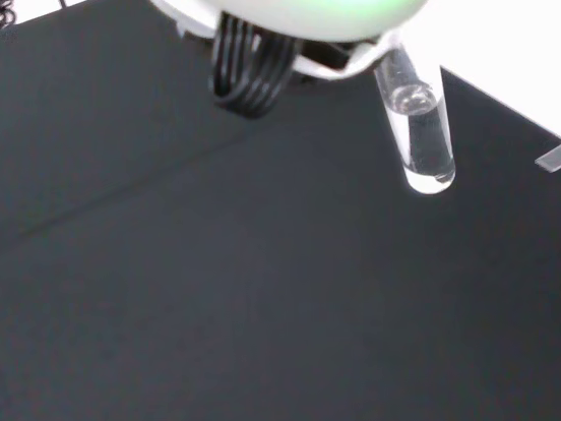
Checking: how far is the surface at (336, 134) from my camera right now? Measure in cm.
around 58.9 cm

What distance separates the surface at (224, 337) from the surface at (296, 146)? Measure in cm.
around 21.2 cm

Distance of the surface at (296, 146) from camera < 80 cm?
yes

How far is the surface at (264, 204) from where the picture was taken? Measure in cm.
around 52.7 cm

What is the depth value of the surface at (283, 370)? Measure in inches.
around 16.5 in

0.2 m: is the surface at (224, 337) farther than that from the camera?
yes

